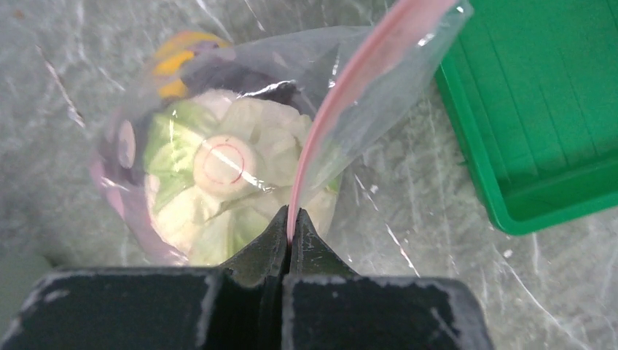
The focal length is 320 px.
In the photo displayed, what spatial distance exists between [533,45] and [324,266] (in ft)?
1.070

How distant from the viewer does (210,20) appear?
1.067 feet

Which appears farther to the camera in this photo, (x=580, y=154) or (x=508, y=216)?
(x=580, y=154)

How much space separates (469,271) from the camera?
0.307 metres

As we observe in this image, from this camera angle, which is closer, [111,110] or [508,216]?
[508,216]

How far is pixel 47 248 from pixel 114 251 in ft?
0.274

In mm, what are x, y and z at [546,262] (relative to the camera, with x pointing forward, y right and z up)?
(298, 228, -82)

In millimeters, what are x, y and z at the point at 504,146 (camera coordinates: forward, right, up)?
(294, 185, 29)

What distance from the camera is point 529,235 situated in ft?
0.980

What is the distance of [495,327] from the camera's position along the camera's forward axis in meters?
0.307

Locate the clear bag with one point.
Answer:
(379,109)

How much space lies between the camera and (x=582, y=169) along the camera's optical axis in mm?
288

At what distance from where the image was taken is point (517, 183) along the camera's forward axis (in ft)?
0.966

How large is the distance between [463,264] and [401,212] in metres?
0.079

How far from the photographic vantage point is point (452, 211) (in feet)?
1.004

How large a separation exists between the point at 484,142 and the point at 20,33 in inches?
20.09

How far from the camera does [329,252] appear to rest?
0.302 ft

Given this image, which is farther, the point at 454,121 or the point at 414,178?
the point at 414,178
